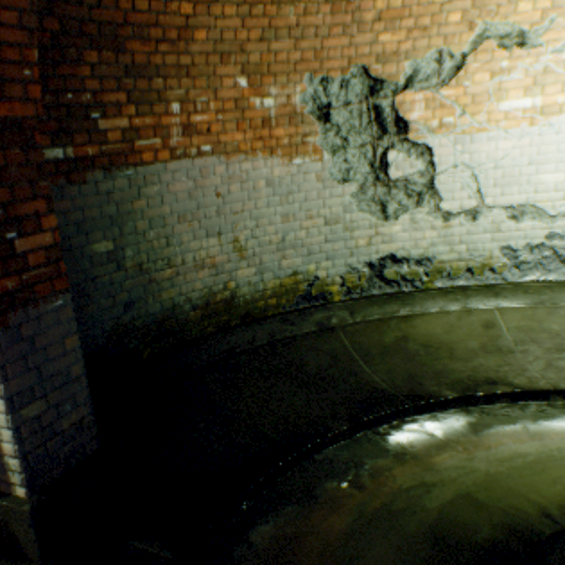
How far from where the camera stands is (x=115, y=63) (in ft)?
14.7

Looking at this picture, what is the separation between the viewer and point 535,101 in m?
6.15

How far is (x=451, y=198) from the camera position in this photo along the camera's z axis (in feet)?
21.1

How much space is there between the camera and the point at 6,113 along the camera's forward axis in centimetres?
299

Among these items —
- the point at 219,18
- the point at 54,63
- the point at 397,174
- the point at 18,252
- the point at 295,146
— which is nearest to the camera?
the point at 18,252

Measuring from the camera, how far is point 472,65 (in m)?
6.07

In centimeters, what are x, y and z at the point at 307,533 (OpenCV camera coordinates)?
(15, 162, 359)

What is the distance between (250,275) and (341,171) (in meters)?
1.42

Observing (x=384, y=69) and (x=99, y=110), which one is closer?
(x=99, y=110)

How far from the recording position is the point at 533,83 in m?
6.10

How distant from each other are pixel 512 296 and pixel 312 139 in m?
2.72

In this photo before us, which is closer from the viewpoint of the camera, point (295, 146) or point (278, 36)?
point (278, 36)

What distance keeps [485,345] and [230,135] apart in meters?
3.28

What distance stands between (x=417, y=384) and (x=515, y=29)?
135 inches

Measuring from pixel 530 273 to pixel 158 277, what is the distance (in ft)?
13.1

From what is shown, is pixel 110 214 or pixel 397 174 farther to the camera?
pixel 397 174

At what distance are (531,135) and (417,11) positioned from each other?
5.46 ft

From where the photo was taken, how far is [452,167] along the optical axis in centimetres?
634

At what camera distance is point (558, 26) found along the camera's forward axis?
19.4 feet

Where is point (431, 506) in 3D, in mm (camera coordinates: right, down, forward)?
(969, 1505, 3833)

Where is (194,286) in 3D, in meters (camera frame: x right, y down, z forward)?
(-0.86, 0.05, 5.40)

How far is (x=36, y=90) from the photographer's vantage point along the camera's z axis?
3.17 m

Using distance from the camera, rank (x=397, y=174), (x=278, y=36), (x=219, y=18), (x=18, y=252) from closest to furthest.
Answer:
(x=18, y=252) → (x=219, y=18) → (x=278, y=36) → (x=397, y=174)
